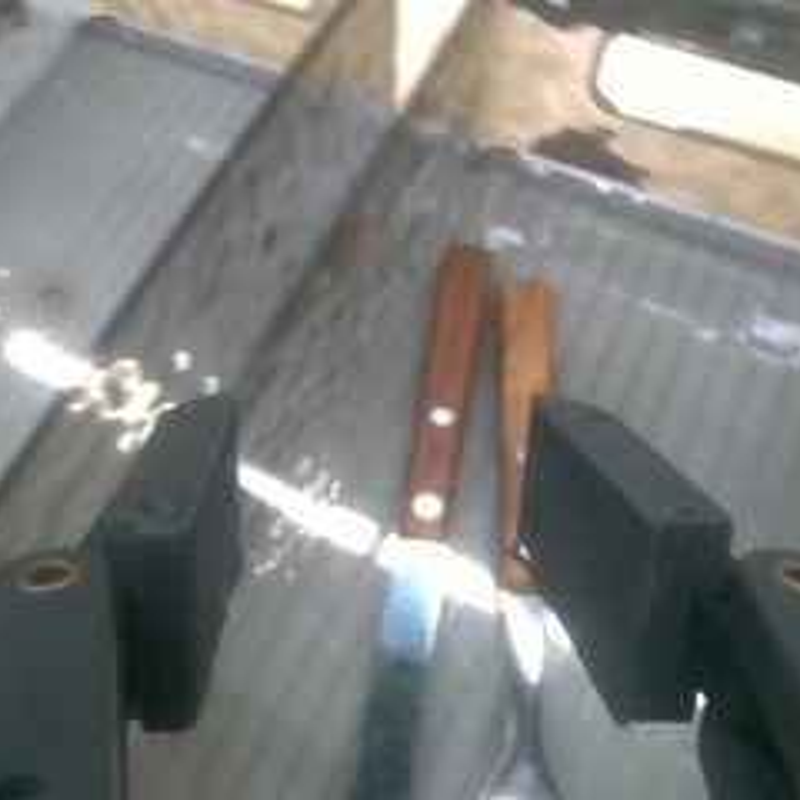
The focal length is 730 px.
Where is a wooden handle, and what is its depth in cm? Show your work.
Pixel: (455, 328)
Opposite edges: (422, 534), (469, 248)
Size in pixels = √((469 − 422)² + (534 − 248)²) = 290 px
Real size ≈ 9.2 cm
Depth = focal length × real size ÷ size in pixels = 730 × 9.2 ÷ 290 = 23.2 cm
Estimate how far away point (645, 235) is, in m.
0.246
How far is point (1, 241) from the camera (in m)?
0.269
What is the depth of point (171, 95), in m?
0.292
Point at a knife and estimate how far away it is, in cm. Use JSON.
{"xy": [411, 548], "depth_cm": 20.7}
